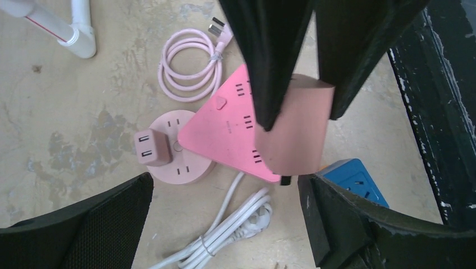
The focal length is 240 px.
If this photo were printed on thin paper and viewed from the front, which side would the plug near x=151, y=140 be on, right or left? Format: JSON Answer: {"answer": "left"}
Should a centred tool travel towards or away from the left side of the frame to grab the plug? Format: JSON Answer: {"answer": "towards"}
